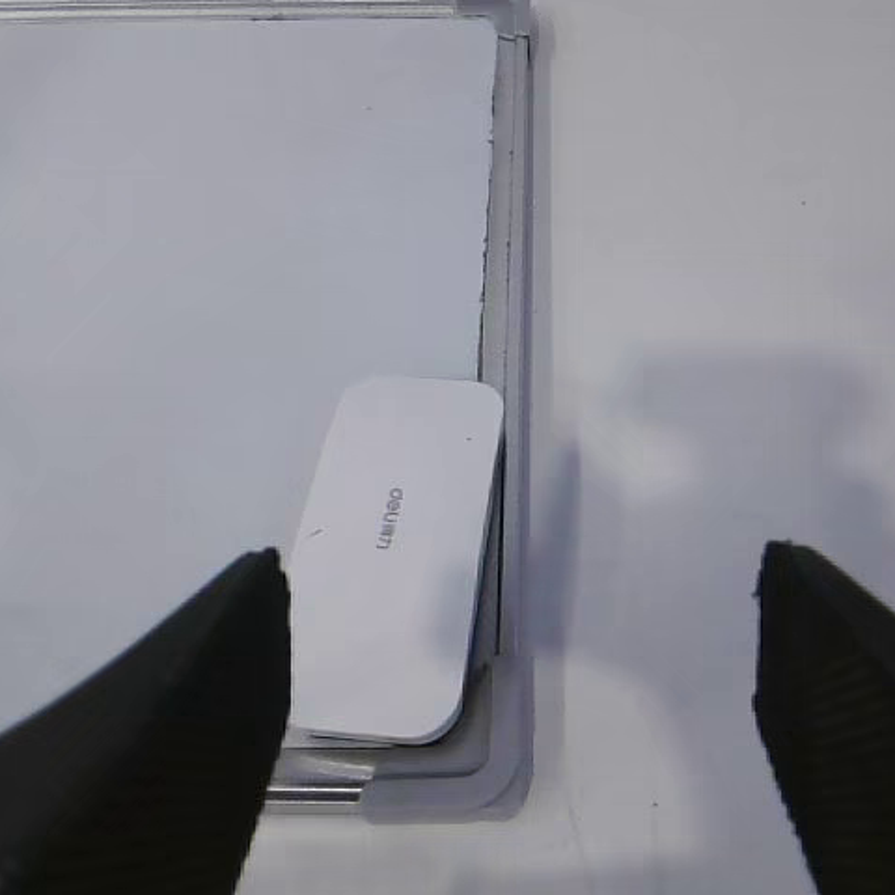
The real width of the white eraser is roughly 6.3 cm.
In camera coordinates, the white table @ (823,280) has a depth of 41.1 cm.
